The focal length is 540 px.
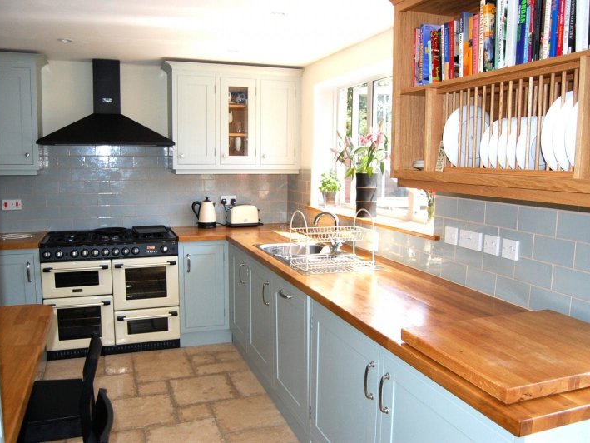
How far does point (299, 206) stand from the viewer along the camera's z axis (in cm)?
490

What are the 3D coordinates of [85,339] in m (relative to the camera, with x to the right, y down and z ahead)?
(-1.63, 0.91, 4.13)

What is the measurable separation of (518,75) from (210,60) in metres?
3.10

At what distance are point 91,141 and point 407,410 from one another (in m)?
3.16

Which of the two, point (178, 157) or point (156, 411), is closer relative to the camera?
point (156, 411)

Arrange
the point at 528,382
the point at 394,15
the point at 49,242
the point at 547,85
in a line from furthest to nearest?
the point at 49,242, the point at 394,15, the point at 547,85, the point at 528,382

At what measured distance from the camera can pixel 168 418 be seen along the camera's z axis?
127 inches

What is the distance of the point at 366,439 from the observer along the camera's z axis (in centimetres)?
217

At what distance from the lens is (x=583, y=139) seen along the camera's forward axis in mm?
1574

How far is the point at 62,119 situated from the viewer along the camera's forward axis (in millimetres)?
4444

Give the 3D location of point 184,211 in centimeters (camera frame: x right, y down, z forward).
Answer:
(-101, -9, 486)

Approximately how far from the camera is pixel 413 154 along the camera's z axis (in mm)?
2579

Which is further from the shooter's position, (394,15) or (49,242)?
(49,242)

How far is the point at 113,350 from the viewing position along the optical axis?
4213mm

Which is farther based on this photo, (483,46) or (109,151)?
(109,151)

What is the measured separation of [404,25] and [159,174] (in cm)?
288

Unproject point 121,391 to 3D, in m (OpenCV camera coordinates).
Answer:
(-1.16, 1.14, 3.58)

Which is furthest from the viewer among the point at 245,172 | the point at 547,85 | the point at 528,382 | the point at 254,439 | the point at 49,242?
the point at 245,172

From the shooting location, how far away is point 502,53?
1896 mm

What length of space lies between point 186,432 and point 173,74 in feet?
9.07

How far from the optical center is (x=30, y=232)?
443cm

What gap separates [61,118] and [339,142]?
234 cm

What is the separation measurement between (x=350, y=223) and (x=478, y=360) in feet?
7.75
